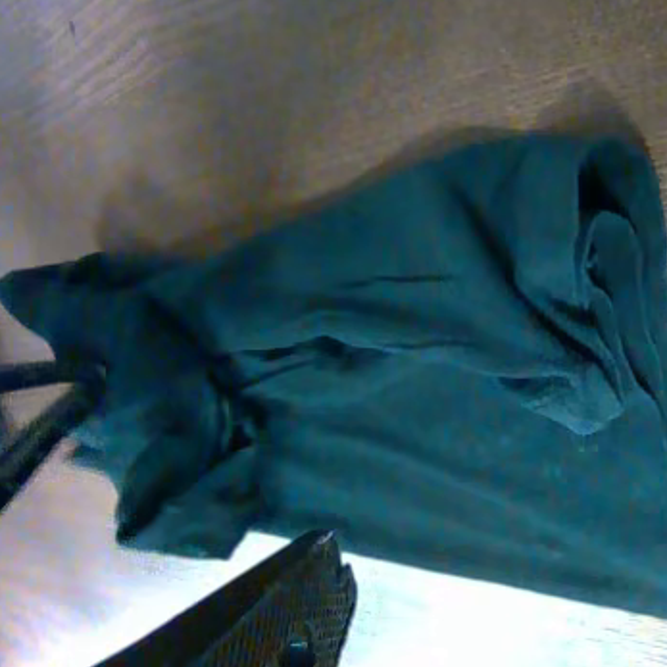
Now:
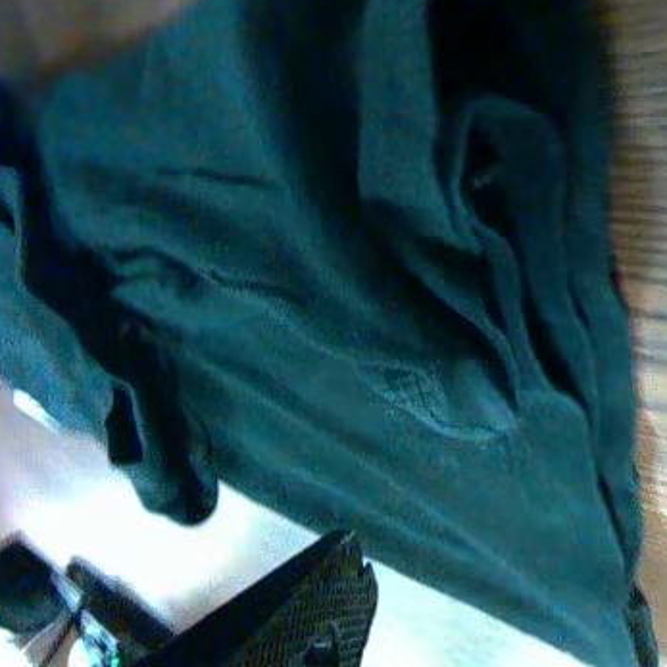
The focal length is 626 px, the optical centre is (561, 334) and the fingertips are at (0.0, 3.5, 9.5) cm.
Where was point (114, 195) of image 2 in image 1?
[299, 306]
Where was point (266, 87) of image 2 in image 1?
[453, 217]
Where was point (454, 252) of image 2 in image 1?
[573, 308]
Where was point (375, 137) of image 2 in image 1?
[530, 242]
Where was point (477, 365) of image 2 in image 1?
[599, 371]
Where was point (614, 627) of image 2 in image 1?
out of view
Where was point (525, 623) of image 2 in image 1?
[610, 599]
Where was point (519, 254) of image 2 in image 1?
[614, 306]
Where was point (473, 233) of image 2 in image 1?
[588, 294]
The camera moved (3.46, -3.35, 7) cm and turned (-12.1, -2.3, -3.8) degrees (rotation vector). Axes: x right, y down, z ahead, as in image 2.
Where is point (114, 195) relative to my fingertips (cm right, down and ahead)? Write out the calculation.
In image 1: (299, 306)
Lens distortion: small
Corrected for the turn = (299, 306) rotated by (12.1, 2.3, 3.8) degrees = (326, 155)
Parallax in x = 326 - 114 = 212 px
Pixels from centre = 326 - 561 = -235 px
Depth = (focal length * move right - pixels from centre * move ahead) / parallax = (626 * 3.46 - (-235) * 7) / 212 = (2165.96 - (-1645)) / 212 = 3810.96 / 212 = 18.0 cm
Right of the camera: about -13.0 cm
Down from the camera: about -4.1 cm
From the fingertips = (right, down, depth) - fingertips = (-13.0, -4.1, 18.0) - (0.0, 3.5, 9.5) = (-13.0, -7.6, 8.5) cm
Would the fingertips close on that exact spot? no
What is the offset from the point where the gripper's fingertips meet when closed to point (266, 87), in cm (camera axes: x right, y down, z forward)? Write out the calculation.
In image 1: (453, 217)
Lens distortion: small
Corrected for the turn = (453, 217) rotated by (12.1, 2.3, 3.8) degrees = (486, 67)
Parallax in x = 486 - 266 = 220 px
Pixels from centre = 486 - 561 = -75 px
Depth = (focal length * move right - pixels from centre * move ahead) / parallax = (626 * 3.46 - (-75) * 7) / 220 = (2165.96 - (-525)) / 220 = 2690.96 / 220 = 12.2 cm
Right of the camera = (x - centre x) * depth / focal length = (266 - 561) * 12.2 / 626 = -5.7 cm
Down from the camera = (y - centre y) * depth / focal length = (87 - 334) * 12.2 / 626 = -4.8 cm
From the fingertips = (right, down, depth) - fingertips = (-5.7, -4.8, 12.2) - (0.0, 3.5, 9.5) = (-5.7, -8.3, 2.7) cm
Would the fingertips close on that exact spot? no
